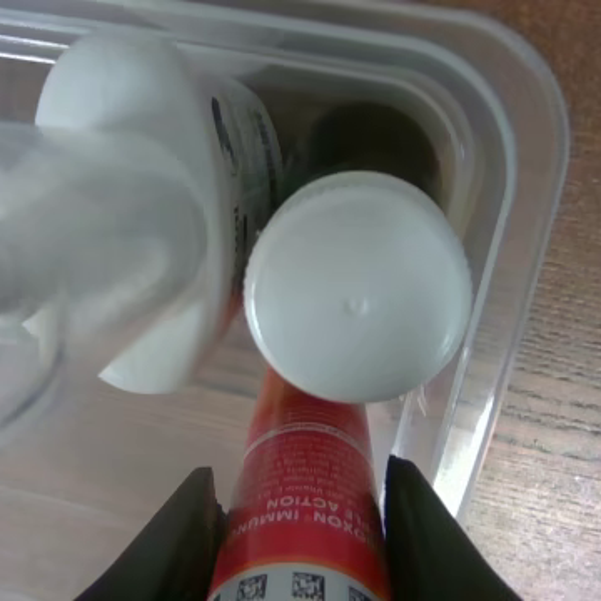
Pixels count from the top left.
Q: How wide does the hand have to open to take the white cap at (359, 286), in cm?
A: Roughly 3.1 cm.
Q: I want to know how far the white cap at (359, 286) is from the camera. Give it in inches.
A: Approximately 2.9 in.
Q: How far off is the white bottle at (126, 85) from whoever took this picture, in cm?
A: Around 8.2 cm.
